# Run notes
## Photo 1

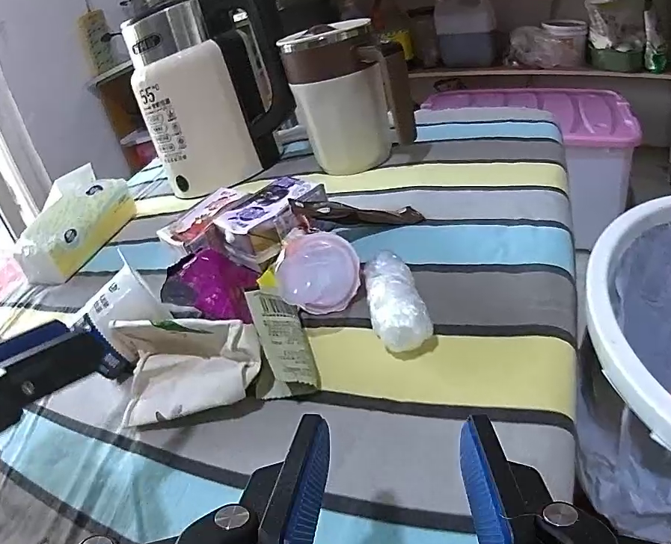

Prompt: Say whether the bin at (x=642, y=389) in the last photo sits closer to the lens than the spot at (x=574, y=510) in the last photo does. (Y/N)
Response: N.

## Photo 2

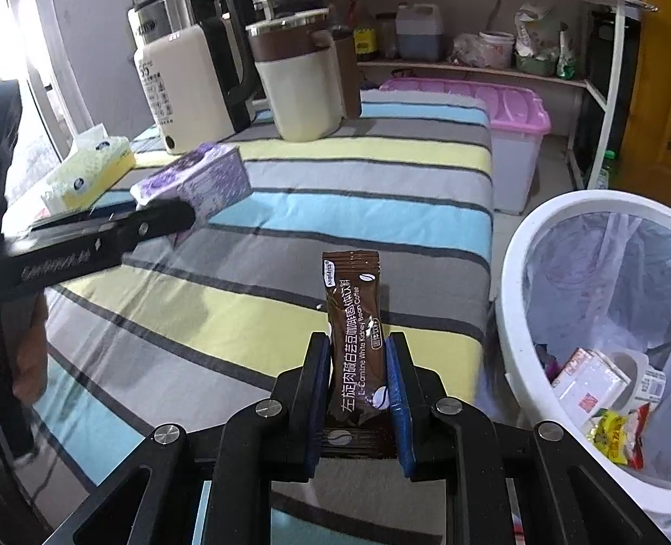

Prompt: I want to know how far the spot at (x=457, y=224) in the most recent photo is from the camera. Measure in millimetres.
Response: Approximately 211 mm.

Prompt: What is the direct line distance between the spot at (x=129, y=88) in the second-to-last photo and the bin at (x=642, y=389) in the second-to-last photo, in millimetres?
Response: Approximately 1680 mm.

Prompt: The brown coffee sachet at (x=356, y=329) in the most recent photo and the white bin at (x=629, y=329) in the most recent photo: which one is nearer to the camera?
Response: The brown coffee sachet.

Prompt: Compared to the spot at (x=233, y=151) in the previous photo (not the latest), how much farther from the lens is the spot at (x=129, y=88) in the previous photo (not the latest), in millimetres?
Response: Approximately 944 mm.

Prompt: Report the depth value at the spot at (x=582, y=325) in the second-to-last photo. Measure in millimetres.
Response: Approximately 222 mm.

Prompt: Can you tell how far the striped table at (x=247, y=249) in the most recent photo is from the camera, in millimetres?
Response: Approximately 230 mm.

